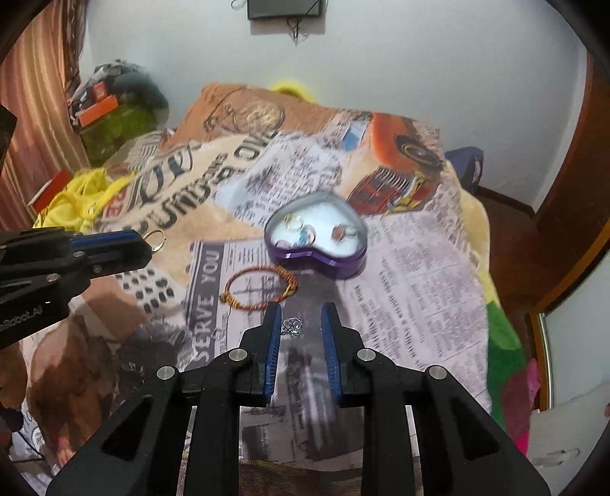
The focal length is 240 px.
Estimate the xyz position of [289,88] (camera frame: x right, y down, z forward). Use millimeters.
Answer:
(-45, -955, 1131)

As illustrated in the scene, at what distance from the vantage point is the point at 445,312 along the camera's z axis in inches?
7.47

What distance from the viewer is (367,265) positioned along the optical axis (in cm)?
23.4

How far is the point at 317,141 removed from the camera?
0.419m

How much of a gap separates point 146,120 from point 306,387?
186.7 centimetres

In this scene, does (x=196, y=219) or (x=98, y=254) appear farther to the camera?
(x=196, y=219)

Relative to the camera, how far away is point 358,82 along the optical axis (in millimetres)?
1027

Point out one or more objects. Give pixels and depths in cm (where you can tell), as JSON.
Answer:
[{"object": "red-gold bracelet", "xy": [259, 287]}, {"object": "newspaper-print blanket", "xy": [412, 275], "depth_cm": 22.0}, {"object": "gold ring", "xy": [155, 239]}, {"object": "tin", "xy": [324, 260], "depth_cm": 21.4}]

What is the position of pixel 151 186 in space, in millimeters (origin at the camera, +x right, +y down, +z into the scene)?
(-238, -109, 322)

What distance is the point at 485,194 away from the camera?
133.1 centimetres

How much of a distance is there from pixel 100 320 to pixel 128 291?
41mm

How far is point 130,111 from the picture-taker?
1.065 metres

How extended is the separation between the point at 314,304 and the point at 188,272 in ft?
0.425

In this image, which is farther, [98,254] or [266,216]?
[266,216]

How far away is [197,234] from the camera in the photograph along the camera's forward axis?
251 mm

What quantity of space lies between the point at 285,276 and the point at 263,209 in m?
0.101

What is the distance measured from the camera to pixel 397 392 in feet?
0.190

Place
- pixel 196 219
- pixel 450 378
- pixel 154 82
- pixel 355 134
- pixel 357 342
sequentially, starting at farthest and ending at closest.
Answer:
pixel 154 82, pixel 355 134, pixel 196 219, pixel 357 342, pixel 450 378
